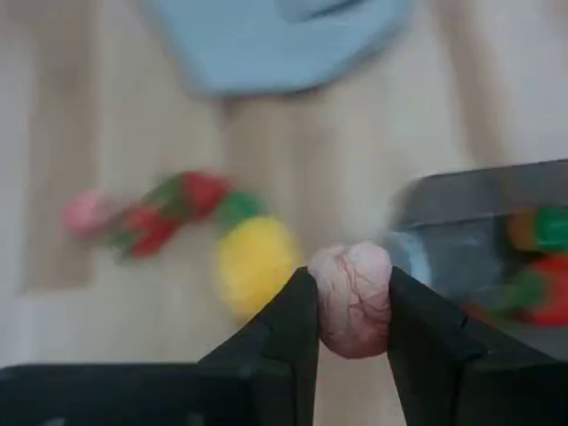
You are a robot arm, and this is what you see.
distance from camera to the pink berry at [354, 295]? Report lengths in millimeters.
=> 91 millimeters
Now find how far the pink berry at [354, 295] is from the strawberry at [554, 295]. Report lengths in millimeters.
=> 186 millimeters
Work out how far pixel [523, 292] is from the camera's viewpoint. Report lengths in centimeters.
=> 21.5 centimeters
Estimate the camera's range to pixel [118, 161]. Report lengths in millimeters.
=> 275 millimeters
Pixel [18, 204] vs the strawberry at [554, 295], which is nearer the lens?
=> The strawberry at [554, 295]
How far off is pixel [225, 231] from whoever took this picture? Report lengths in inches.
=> 9.0 inches
